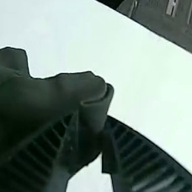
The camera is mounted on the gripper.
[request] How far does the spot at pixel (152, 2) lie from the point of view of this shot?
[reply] 54.9 inches
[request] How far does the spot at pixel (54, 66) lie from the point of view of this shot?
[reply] 15.4 inches
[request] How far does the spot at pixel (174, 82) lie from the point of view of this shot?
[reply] 17.3 inches
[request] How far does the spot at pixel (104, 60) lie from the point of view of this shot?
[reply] 16.3 inches
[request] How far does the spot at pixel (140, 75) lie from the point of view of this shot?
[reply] 16.8 inches
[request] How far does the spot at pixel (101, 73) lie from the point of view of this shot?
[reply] 16.1 inches
